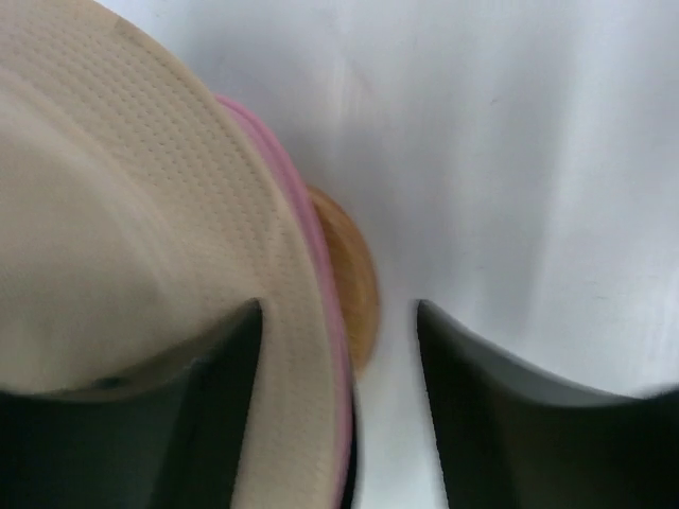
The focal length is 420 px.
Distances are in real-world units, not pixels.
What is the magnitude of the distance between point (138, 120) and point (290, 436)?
11.2 cm

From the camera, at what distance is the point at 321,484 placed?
0.14 meters

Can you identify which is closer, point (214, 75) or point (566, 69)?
point (566, 69)

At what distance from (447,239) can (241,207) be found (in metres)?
0.11

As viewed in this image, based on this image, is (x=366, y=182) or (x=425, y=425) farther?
(x=366, y=182)

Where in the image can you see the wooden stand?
[354, 287]

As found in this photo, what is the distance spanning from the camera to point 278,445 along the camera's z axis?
0.445 feet

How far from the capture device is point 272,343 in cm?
13.5

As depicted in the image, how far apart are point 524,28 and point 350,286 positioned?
15.0cm

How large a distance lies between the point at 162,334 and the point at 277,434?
0.163 ft

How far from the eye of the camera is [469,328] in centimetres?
20.6

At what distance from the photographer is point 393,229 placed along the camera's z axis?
224mm

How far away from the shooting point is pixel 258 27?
0.27m

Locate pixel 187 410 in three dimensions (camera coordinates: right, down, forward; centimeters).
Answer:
(-2.5, 2.5, 6.8)

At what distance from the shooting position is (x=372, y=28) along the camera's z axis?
0.23 meters

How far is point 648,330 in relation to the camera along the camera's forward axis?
0.17 metres

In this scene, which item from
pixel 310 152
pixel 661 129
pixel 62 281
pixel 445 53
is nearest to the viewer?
pixel 62 281

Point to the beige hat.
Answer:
(117, 212)

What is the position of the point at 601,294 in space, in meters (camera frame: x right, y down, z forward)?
(0.112, 0.017, 0.178)
